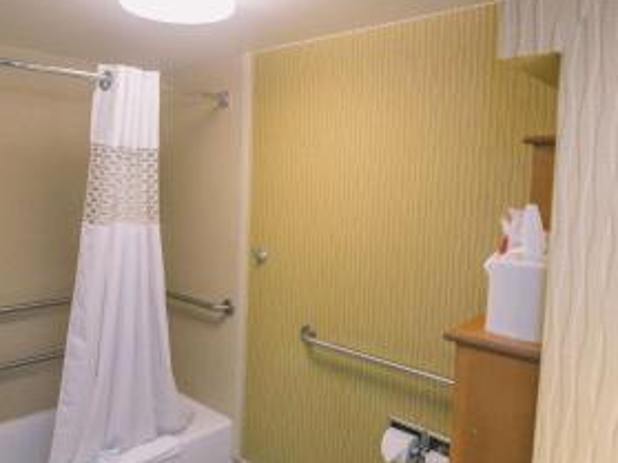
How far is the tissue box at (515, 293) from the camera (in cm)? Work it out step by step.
Edges: (515, 255), (515, 340)
Real span ≈ 18.2 cm
Span in the image = 340 − 255 = 85 px
Focal length ≈ 490 px
Depth = focal length × real span ÷ span in the image = 490 × 18.2 ÷ 85 = 104.9 cm
